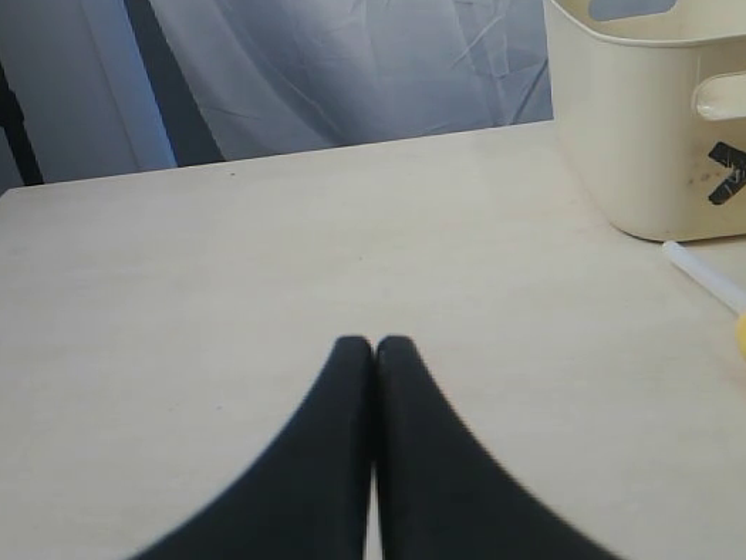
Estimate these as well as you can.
- How far away along the pointing direction is the thin white stick seen at [681, 257] from the gripper fingertips? Round it. Tell me briefly.
- Approx. 31 centimetres.
- Is the thin white stick seen at [681, 257] to the gripper's left or to its right? Tell me briefly.
- Right, as far as I can tell.
